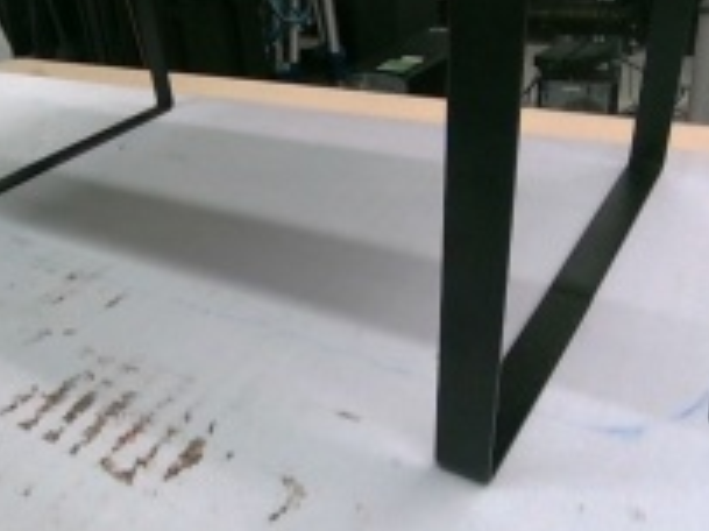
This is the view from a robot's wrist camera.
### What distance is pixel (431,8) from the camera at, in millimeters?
Somewhere near 2572 millimeters.

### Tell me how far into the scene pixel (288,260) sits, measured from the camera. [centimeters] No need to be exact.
It's roughly 31 centimeters from the lens.

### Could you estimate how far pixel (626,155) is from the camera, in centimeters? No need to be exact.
37 centimeters or so.

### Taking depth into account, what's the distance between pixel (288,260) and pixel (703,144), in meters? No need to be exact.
It's about 0.22 meters.

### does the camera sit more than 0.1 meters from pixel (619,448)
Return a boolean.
True

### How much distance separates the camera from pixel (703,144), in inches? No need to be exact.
Its depth is about 15 inches.

